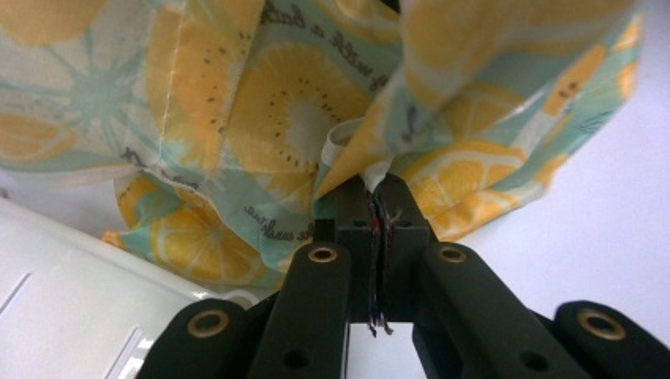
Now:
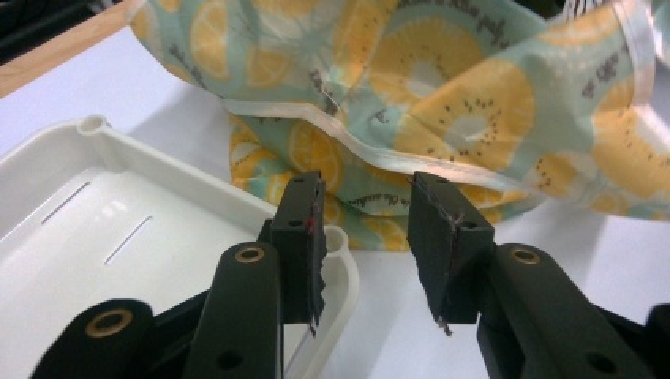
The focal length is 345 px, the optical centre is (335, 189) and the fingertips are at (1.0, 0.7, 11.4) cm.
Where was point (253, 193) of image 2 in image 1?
[132, 250]
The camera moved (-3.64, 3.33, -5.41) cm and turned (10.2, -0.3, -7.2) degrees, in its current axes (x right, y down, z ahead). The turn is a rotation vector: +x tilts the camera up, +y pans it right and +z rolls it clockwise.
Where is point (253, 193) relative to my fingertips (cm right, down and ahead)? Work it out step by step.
Match in image 1: (132, 250)
Lens distortion: small
Without the rotation = (132, 250) rotated by (-10.2, 0.3, 7.2) degrees = (116, 288)
Disparity in x = 116 - 253 = -137 px
Pixels from centre = 116 - 335 = -219 px
Depth = (focal length * move right - pixels from centre * move ahead) / disparity = (345 * (-3.64) - (-219) * (-5.41)) / (-137) = (-1255.8 - 1184.79) / (-137) = -2440.59 / (-137) = 17.8 cm
Right of the camera = (x - centre x) * depth / focal length = (253 - 335) * 17.8 / 345 = -4.2 cm
Down from the camera = (y - centre y) * depth / focal length = (193 - 189) * 17.8 / 345 = 0.2 cm
Offset = (right, down, depth) - fingertips = (-4.2, 0.2, 17.8) - (1.0, 0.7, 11.4) = (-5.2, -0.5, 6.4) cm
Is that point where the fingertips would close? no
